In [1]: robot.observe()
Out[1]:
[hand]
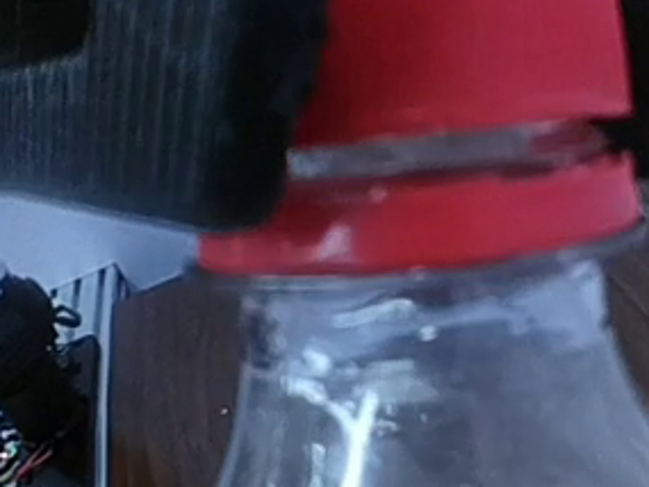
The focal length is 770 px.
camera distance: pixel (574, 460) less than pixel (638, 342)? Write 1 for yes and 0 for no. 1
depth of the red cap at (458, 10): 5.2 cm
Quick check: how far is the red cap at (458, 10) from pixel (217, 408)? 54.3 cm
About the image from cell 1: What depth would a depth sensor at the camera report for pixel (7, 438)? 61.9 cm
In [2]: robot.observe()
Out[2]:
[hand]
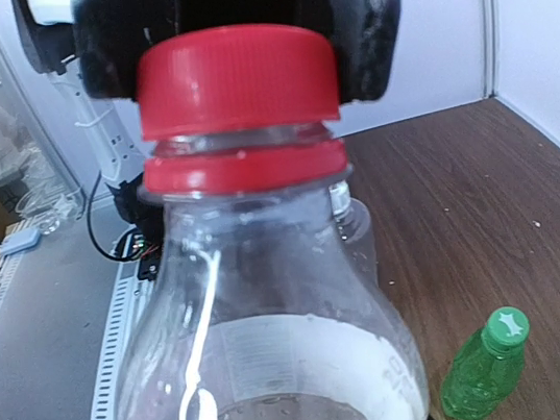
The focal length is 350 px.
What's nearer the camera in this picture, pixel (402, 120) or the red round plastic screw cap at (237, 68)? the red round plastic screw cap at (237, 68)
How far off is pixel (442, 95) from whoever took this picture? 71.8 cm
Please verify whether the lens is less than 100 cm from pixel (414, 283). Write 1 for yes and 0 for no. 1
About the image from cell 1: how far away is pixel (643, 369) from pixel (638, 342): 2.7 cm
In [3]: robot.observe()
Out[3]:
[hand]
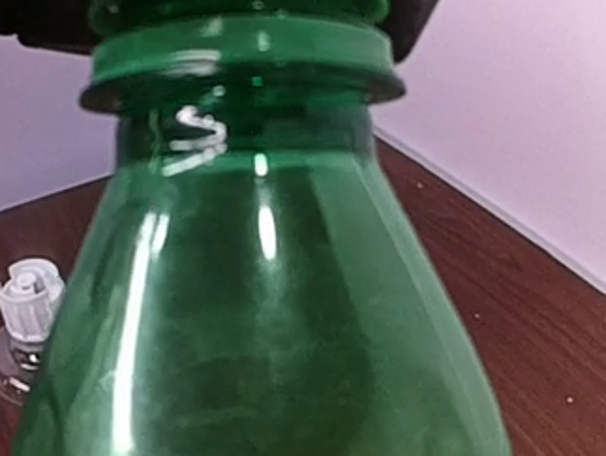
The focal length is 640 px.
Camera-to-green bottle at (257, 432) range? 5.4 cm
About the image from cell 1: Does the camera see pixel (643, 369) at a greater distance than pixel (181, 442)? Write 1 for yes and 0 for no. 0
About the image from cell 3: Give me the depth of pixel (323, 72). 6.3 cm
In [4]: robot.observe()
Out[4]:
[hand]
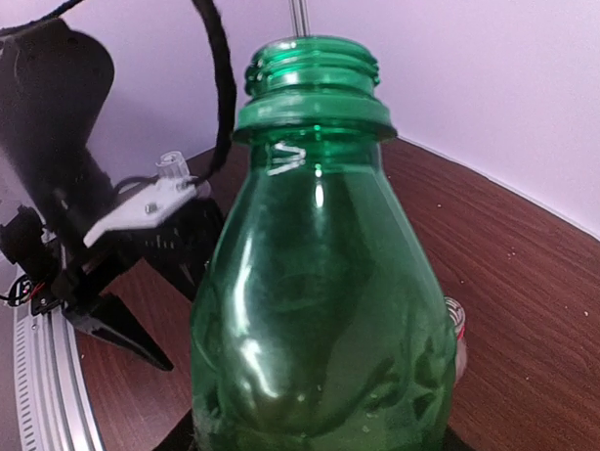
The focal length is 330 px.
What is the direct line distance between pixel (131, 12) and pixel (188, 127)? 31.1 cm
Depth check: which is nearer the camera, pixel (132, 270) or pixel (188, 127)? pixel (132, 270)
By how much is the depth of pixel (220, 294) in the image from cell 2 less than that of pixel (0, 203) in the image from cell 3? 61.9 cm
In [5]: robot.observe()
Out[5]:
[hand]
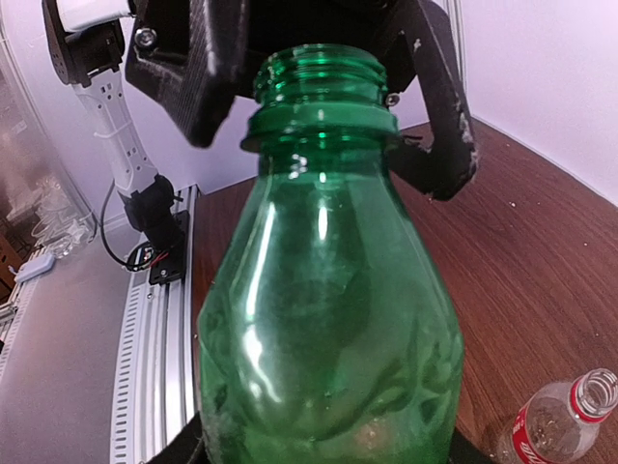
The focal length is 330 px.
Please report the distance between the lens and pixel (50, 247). 68.7 cm
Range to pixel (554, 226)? 40.7 cm
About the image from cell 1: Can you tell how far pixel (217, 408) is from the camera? 56.9 cm
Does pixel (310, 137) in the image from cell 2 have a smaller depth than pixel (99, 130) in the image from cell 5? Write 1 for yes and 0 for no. 1
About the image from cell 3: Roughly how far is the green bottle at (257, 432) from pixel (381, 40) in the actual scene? 4.4 cm
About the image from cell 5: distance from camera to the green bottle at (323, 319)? 4.4 cm
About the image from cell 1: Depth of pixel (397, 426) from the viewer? 5.8 cm
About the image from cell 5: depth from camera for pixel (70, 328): 46.2 cm
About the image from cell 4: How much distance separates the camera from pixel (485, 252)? 40.9 cm
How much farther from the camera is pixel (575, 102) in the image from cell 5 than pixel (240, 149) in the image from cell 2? 38.3 cm
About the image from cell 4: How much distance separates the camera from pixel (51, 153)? 14.0 cm
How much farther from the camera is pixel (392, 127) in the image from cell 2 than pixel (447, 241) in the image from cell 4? 24.5 cm
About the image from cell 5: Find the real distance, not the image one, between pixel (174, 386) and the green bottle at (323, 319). 40.0 cm
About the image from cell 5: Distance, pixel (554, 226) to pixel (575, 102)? 25.4 cm
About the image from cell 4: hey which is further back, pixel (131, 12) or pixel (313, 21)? pixel (313, 21)
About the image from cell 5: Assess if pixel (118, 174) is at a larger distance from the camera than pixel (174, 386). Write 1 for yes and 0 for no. 1
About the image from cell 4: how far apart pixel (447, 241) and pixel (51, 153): 45.6 cm
